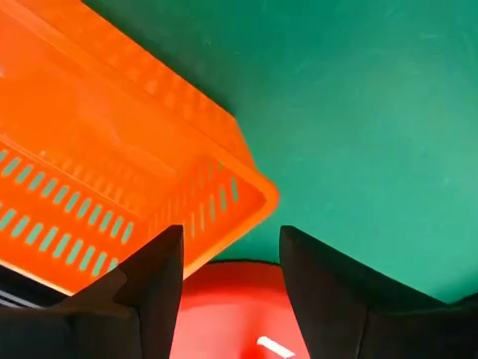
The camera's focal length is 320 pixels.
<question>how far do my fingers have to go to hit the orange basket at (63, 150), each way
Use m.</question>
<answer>0.098 m to the left / 0.008 m up / 0.092 m forward.</answer>
